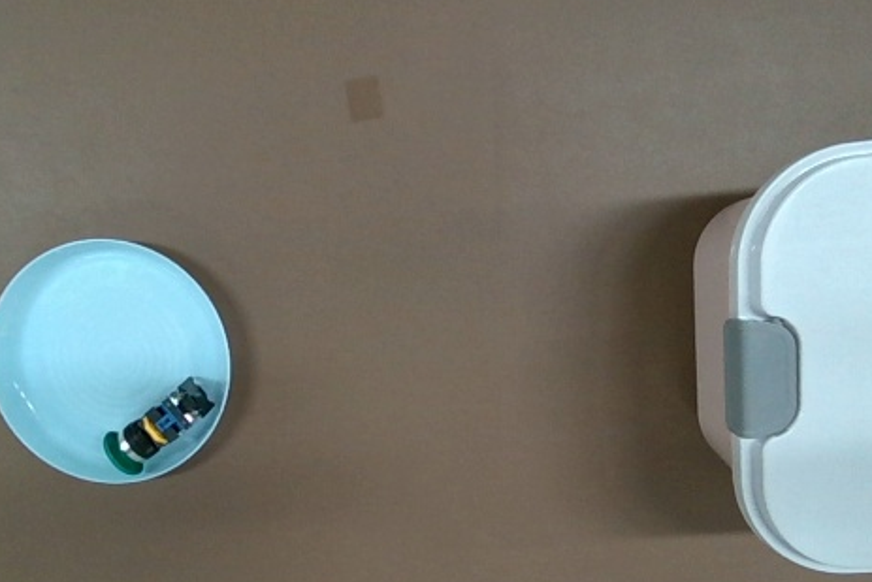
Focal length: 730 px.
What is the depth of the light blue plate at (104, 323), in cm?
55.3
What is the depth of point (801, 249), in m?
0.38
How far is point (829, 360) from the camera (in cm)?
38.6
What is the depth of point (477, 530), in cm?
56.7
